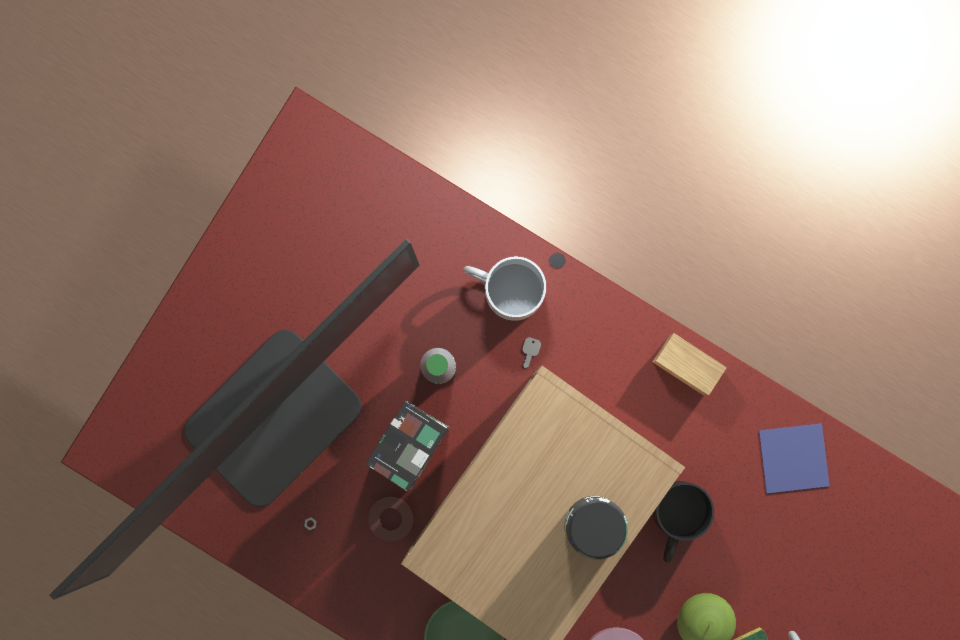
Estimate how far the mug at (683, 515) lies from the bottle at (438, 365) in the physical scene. That's roughly 42 centimeters.
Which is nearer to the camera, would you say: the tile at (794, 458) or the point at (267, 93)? It looks like the tile at (794, 458) is nearer.
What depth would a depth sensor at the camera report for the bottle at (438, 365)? The camera is 293 centimeters from the bottle at (438, 365).
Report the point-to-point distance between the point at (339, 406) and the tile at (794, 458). About 66 centimeters, straight-line.
